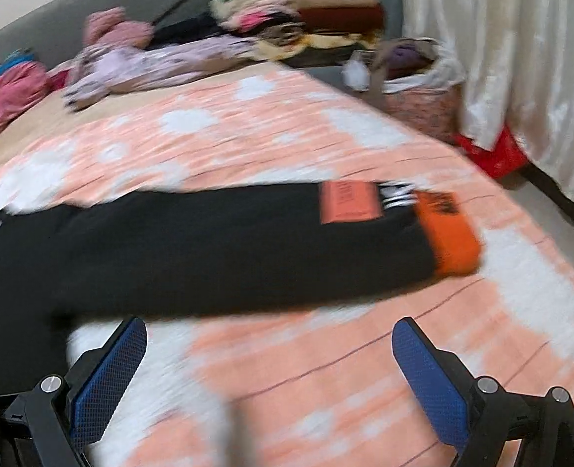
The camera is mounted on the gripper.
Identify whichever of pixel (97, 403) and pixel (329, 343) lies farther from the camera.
pixel (329, 343)

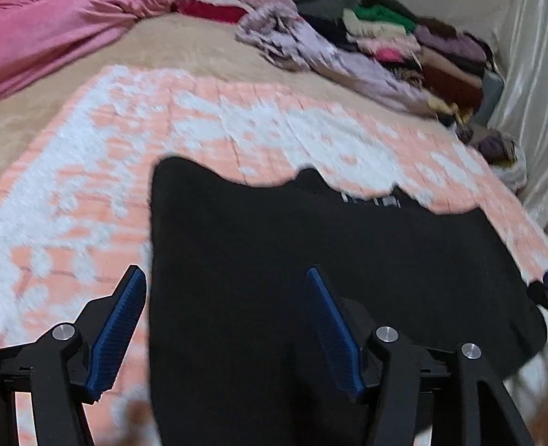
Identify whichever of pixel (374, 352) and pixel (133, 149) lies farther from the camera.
pixel (133, 149)

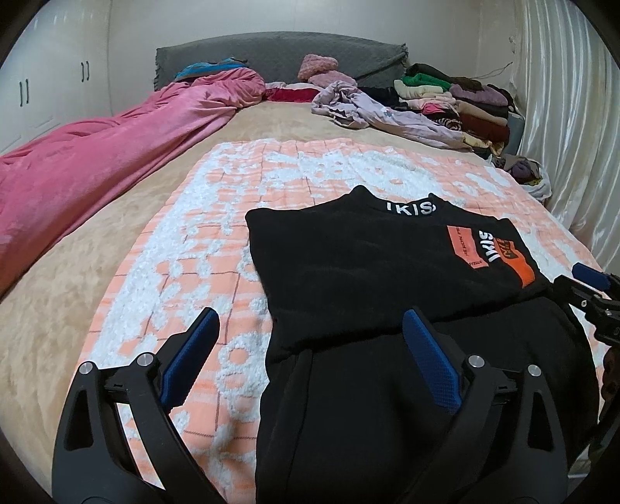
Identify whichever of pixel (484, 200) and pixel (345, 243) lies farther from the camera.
pixel (484, 200)

